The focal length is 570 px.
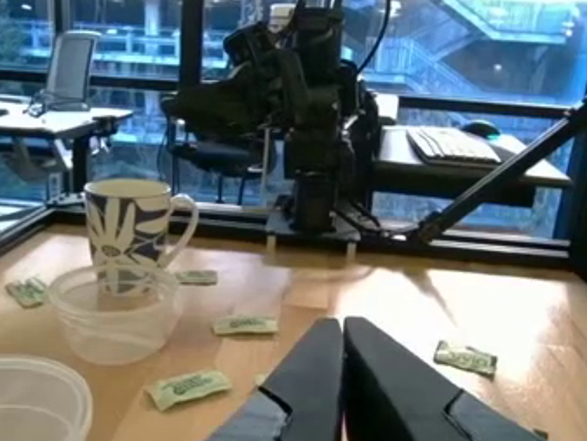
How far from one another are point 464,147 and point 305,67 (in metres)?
0.623

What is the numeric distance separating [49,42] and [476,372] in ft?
10.856

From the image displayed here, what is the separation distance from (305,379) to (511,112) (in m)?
3.388

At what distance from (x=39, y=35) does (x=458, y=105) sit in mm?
2392

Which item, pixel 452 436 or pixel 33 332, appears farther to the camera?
pixel 33 332

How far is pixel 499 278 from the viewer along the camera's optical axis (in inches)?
28.18

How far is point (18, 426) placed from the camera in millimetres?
285

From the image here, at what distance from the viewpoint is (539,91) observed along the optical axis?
3.166m

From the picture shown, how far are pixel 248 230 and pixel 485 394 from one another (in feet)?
1.333

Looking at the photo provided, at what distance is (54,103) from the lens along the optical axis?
2.497m

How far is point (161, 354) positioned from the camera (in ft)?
1.528

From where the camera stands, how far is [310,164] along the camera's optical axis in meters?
0.716

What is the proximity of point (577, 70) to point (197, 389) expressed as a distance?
3294mm

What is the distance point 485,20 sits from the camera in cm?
306.5

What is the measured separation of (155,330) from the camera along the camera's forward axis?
17.75 inches

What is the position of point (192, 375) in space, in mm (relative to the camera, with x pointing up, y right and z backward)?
(-122, -80, -437)

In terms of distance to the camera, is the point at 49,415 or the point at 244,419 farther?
the point at 49,415

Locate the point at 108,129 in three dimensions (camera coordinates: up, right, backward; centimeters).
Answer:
(38.1, -78.2, -236.1)

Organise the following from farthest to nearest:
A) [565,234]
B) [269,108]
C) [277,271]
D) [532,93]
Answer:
[532,93] → [565,234] → [277,271] → [269,108]

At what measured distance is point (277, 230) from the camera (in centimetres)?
75.0

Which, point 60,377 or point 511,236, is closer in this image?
point 60,377

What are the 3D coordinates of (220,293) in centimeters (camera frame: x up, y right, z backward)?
(-7.8, -7.9, -59.6)

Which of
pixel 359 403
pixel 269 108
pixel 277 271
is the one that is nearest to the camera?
pixel 359 403
